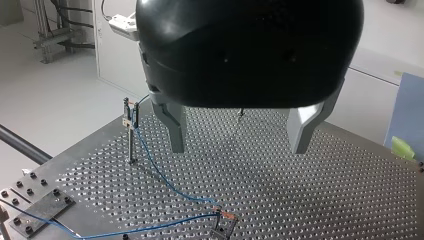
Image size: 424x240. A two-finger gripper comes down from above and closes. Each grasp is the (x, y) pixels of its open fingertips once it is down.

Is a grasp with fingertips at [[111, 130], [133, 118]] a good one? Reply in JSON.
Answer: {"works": false, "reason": "finger_hits_object"}

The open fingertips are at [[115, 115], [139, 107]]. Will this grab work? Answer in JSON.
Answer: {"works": true}

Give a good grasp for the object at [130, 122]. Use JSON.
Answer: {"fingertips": [[120, 114], [142, 113]]}

